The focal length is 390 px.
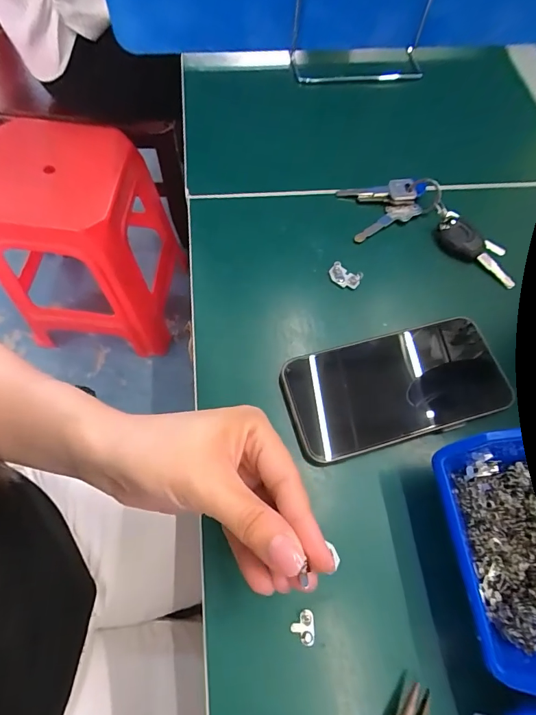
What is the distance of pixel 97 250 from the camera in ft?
2.43

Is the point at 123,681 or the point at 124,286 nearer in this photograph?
the point at 123,681

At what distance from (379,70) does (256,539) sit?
51.7cm

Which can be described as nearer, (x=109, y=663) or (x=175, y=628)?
(x=109, y=663)

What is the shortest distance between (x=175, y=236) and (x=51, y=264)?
0.39 metres

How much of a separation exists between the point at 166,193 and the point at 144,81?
297mm

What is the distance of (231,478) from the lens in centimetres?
18.8

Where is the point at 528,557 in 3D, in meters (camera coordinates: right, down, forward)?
(0.153, 0.117, 0.231)

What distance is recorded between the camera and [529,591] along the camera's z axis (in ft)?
0.73

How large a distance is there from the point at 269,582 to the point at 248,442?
65mm

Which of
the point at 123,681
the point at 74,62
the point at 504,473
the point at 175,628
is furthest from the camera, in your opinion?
the point at 74,62

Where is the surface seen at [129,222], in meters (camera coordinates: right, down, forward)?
(-0.368, -0.357, 1.047)

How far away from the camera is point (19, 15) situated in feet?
2.12

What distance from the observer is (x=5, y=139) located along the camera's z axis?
32.70 inches

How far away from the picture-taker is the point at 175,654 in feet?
1.28

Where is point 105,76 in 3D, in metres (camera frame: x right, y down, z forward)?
(-0.310, -0.536, 0.754)

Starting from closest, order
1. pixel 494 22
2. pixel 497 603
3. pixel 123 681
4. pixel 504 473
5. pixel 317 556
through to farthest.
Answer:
pixel 317 556 → pixel 497 603 → pixel 504 473 → pixel 123 681 → pixel 494 22

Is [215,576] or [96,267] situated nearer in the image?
[215,576]

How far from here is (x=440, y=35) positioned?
0.54m

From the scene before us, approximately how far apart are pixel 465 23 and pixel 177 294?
0.80 meters

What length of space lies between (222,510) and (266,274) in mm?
300

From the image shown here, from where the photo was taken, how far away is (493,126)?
504mm

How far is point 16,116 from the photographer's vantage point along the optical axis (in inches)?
32.18
